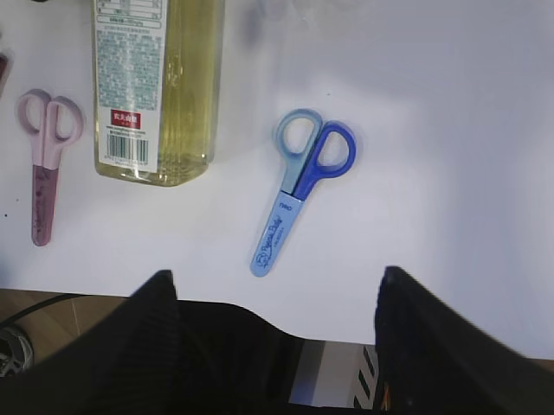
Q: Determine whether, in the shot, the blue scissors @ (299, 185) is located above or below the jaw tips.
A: Above
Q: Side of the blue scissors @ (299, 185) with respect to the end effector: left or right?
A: Right
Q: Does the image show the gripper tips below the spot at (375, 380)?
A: No
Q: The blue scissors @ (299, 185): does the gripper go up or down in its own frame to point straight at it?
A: Down
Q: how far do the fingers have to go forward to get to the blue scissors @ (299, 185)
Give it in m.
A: 0.156 m
